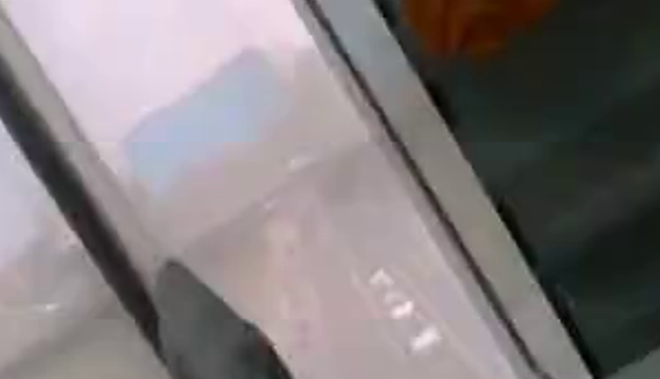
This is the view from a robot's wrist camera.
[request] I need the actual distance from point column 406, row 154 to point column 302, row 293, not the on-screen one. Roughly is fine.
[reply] That's roughly 0.4m.
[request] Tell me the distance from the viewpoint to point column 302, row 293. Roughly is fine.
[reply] It's roughly 1.7m from the lens.
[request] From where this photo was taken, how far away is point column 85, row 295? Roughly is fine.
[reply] The camera is 1.7m from point column 85, row 295.
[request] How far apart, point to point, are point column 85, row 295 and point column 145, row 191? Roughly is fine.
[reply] Around 0.3m.
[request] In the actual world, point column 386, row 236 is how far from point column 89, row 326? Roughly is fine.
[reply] I get 0.8m.
